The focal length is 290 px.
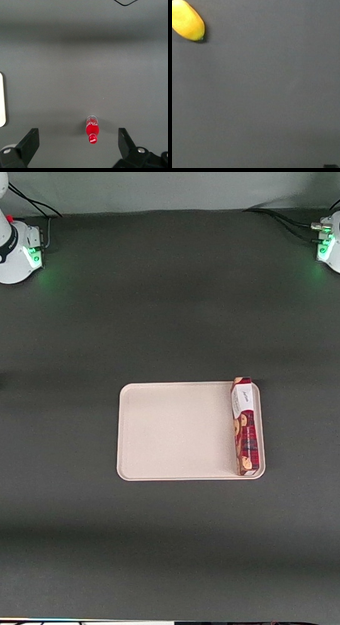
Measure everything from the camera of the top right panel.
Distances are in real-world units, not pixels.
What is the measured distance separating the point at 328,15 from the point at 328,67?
3.82 inches

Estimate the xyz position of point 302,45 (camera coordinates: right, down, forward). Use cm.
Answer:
(8.8, -7.3, 55.0)

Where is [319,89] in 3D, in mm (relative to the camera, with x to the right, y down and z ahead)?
(120, 11, 556)

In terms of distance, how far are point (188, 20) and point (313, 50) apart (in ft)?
0.78

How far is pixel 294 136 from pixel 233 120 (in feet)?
0.40

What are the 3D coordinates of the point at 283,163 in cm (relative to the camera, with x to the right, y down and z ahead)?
(5.3, 15.6, 57.7)

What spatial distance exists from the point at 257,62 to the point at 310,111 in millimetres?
138

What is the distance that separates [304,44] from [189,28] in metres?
0.21

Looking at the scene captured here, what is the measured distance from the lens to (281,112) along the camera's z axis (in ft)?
1.86

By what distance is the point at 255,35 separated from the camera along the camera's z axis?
55.5 centimetres

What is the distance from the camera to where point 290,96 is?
0.56m

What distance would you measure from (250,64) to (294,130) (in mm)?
152

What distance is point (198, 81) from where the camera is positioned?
57.4cm

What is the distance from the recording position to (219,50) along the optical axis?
0.56 m

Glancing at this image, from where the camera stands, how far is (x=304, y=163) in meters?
0.57

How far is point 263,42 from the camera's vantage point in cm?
55.5

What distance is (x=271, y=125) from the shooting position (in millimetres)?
571

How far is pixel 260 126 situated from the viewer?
1.878 feet
